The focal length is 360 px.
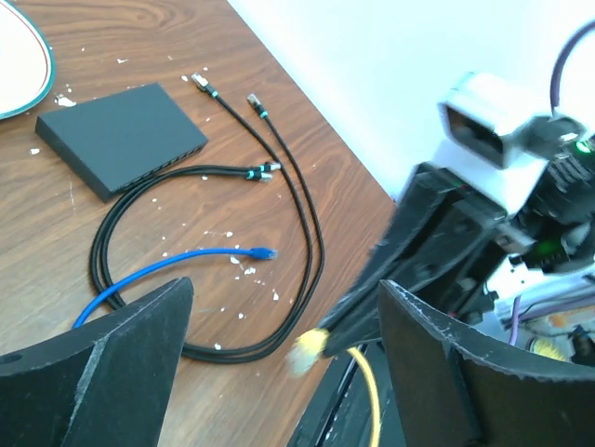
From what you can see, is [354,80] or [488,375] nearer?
[488,375]

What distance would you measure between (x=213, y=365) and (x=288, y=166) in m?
0.342

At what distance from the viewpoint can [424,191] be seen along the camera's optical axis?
21.7cm

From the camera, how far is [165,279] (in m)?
0.378

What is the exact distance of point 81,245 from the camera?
13.40 inches

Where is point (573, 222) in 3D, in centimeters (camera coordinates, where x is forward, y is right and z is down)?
(27.5, 20.7, -0.3)

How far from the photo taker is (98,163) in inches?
14.25

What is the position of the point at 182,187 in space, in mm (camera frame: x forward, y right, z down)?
(445, -149, -48)

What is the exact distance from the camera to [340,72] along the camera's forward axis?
0.758 m

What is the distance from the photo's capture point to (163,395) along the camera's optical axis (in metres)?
0.116

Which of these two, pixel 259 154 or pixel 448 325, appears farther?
pixel 259 154

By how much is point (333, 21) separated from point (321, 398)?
680 mm

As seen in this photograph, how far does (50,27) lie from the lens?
43.3 cm

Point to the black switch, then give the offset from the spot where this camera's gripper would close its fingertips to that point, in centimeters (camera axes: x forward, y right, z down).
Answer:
(121, 130), offset (24.9, -19.3, -13.0)

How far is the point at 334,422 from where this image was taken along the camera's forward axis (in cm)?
42.6

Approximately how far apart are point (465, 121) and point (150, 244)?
1.065ft

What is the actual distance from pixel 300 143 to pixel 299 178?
0.288ft

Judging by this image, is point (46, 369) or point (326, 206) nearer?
point (46, 369)
